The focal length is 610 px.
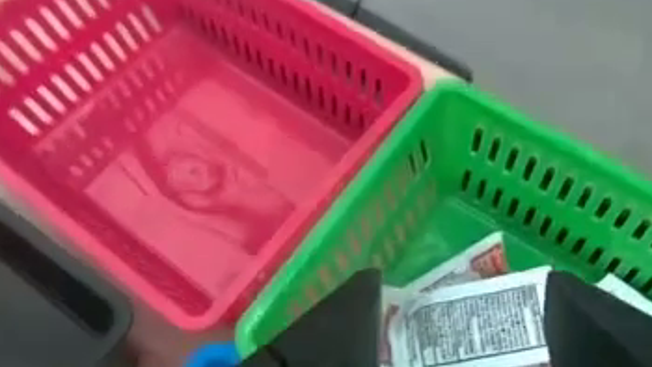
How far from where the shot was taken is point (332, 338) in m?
0.077

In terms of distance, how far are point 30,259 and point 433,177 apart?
150mm

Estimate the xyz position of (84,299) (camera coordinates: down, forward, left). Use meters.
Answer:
(0.038, 0.208, 0.077)

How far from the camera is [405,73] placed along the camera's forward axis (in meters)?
0.208

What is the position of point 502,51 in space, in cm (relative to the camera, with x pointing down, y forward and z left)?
(-29.4, 130.8, -39.3)

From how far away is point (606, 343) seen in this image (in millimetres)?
76

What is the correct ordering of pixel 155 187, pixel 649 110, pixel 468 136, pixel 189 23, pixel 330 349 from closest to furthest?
1. pixel 330 349
2. pixel 468 136
3. pixel 155 187
4. pixel 189 23
5. pixel 649 110

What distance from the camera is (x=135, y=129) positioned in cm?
27.7

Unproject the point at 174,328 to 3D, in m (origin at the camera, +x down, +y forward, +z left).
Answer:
(0.054, 0.235, 0.056)

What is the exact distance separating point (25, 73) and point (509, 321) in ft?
0.688

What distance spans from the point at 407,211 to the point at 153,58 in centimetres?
14.6

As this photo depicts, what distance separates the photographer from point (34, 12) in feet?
0.818

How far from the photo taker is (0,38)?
0.245m

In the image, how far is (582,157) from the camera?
0.605ft

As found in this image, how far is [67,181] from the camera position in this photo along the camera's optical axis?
26.5cm

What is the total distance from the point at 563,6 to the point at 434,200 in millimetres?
1293

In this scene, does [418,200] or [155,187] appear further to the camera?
[155,187]

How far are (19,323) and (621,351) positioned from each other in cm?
23.0

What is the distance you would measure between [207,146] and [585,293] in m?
0.204

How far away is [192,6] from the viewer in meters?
0.281

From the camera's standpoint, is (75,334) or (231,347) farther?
(75,334)

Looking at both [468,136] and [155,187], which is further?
[155,187]

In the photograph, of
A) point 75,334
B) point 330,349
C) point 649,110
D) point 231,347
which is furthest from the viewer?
point 649,110
